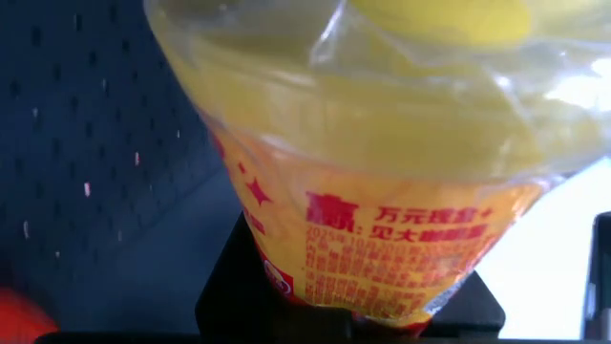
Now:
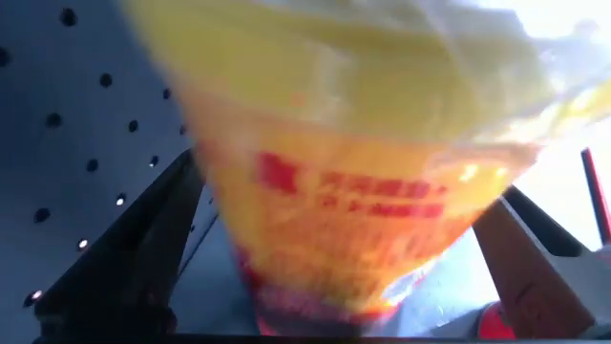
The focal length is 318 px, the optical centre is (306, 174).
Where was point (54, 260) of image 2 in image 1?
[188, 123]
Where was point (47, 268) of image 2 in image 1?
[186, 125]
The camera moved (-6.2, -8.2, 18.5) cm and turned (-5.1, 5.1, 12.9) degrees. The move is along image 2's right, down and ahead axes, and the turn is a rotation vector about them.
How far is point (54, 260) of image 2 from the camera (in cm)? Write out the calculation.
In image 1: (188, 123)
Lens distortion: small
Corrected for the turn = (188, 123) rotated by (5.1, -5.1, -12.9) degrees = (140, 124)
Disparity in y = 124 - 260 = -136 px
Pixels from centre = 124 - 174 = -50 px
Depth = (focal length * move down - pixels from centre * move ahead) / disparity = (318 * (-8.2) - (-50) * 18.5) / (-136) = (-2607.6 - (-925)) / (-136) = -1682.6 / (-136) = 12.4 cm
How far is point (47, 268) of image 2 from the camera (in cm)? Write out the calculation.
In image 1: (186, 125)
Lens distortion: small
Corrected for the turn = (186, 125) rotated by (5.1, -5.1, -12.9) degrees = (139, 126)
Disparity in y = 126 - 268 = -142 px
Pixels from centre = 126 - 174 = -48 px
Depth = (focal length * move down - pixels from centre * move ahead) / disparity = (318 * (-8.2) - (-48) * 18.5) / (-142) = (-2607.6 - (-888)) / (-142) = -1719.6 / (-142) = 12.1 cm
